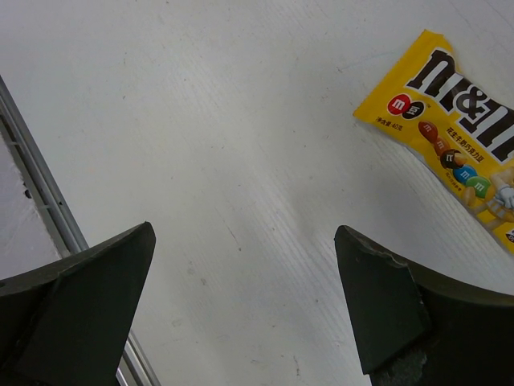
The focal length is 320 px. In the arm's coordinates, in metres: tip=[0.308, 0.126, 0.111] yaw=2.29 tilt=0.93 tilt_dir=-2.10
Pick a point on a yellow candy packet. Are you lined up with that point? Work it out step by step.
Yellow candy packet: pixel (426, 104)
Where the gripper would land if lowered straight down: (297, 217)
Error right in the picture: about 0.083 m
Error up in the picture: about 0.071 m
Picture right, in the arm's axes = (cos(yaw), sin(yaw)) = (cos(2.29), sin(2.29)) = (-0.659, 0.752)
Picture up, in the arm's axes = (-sin(yaw), cos(yaw)) = (-0.752, -0.659)
Move = error right * picture right + error up * picture up = 0.083 * (-0.659, 0.752) + 0.071 * (-0.752, -0.659) = (-0.108, 0.016) m
New position = tip + move = (0.308, 0.126) + (-0.108, 0.016) = (0.200, 0.142) m
Distance to move = sqrt((-0.108)^2 + 0.016^2) = 0.109 m
Lined up (within 0.02 m)? 0.109 >= 0.02, so no
